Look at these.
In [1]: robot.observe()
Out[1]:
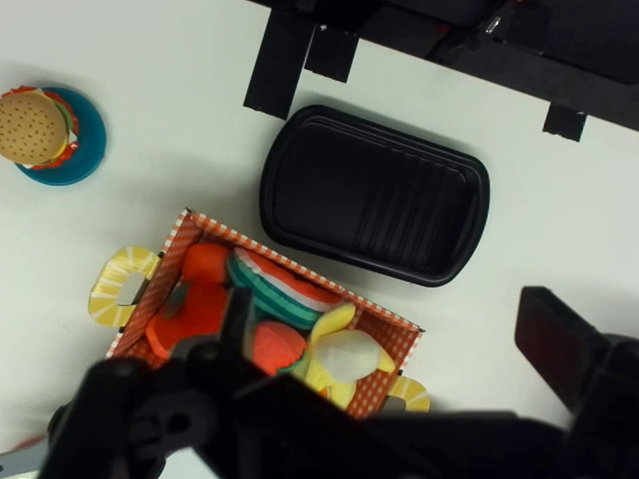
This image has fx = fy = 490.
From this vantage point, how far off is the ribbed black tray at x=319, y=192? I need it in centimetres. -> 55 centimetres
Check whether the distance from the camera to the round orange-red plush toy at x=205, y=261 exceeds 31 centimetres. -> yes
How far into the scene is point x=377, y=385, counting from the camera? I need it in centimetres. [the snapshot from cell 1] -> 51 centimetres
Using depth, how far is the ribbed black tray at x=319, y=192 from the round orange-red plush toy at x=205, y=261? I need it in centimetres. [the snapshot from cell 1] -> 15 centimetres
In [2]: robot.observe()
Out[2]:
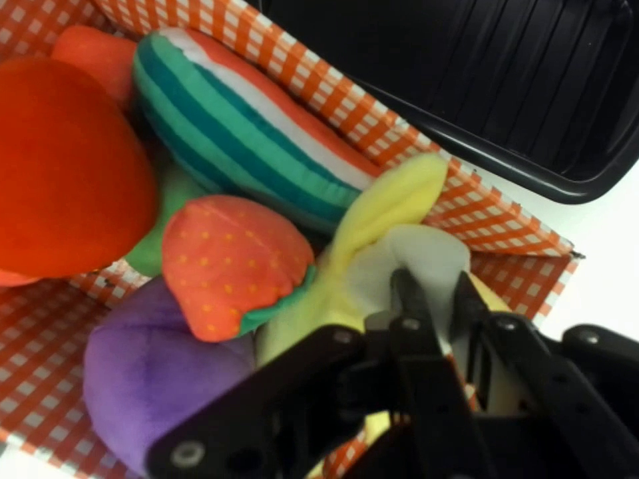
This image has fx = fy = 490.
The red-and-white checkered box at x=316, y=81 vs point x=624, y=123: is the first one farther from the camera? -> no
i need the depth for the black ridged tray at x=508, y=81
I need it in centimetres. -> 29 centimetres
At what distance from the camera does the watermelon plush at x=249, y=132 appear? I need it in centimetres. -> 18 centimetres
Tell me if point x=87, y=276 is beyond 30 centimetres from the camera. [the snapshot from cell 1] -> yes
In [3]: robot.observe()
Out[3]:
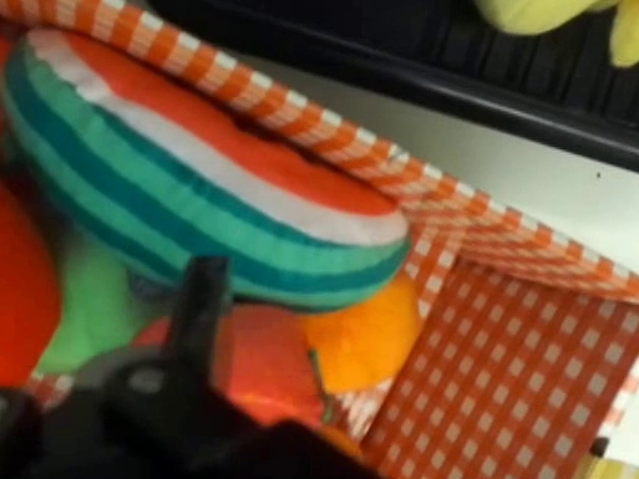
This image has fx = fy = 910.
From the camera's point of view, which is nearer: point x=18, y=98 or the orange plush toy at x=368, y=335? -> point x=18, y=98
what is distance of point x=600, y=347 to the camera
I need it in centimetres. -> 29 centimetres
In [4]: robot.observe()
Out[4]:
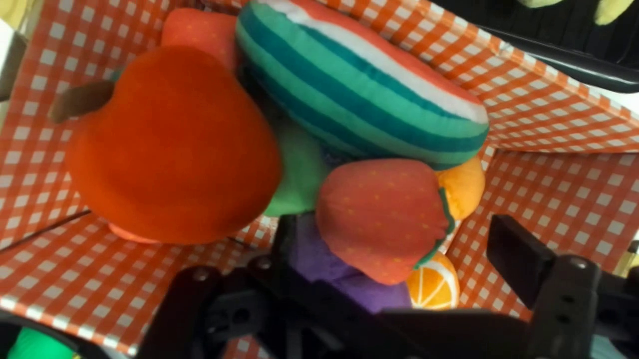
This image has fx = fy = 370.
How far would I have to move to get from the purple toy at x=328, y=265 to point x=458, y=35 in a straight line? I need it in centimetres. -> 10 centimetres
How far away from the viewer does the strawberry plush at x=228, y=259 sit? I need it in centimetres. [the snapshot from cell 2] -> 17 centimetres
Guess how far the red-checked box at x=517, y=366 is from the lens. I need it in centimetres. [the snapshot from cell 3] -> 31 centimetres
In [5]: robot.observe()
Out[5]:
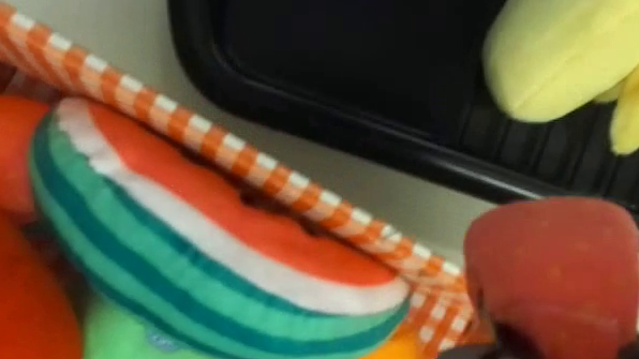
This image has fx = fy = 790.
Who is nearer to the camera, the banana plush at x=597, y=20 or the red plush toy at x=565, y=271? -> the red plush toy
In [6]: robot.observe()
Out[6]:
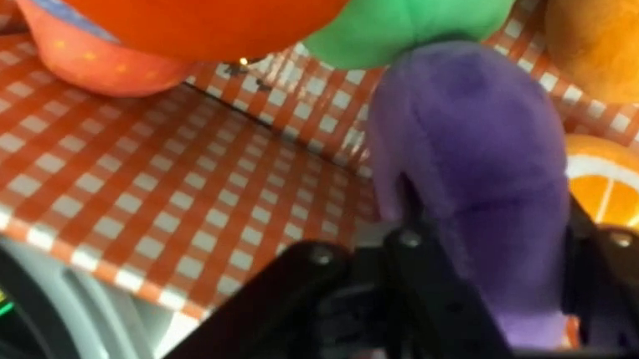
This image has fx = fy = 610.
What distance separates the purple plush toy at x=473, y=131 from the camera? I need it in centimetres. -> 14 centimetres
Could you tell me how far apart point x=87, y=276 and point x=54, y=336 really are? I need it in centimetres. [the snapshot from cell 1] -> 8 centimetres
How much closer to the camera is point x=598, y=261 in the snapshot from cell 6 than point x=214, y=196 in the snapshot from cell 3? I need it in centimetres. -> 12 centimetres
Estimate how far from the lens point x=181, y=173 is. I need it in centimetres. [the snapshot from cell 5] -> 24 centimetres
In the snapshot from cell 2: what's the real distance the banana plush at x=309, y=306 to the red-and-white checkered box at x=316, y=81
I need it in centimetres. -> 9 centimetres
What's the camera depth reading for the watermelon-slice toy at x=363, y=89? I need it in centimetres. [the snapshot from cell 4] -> 14 centimetres
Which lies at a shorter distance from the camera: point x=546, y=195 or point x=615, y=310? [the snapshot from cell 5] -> point x=615, y=310
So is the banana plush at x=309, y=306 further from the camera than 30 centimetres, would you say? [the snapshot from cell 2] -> no
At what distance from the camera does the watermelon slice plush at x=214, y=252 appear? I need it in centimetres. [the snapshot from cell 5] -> 23 centimetres
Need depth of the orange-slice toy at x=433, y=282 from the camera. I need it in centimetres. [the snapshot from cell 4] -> 21 centimetres
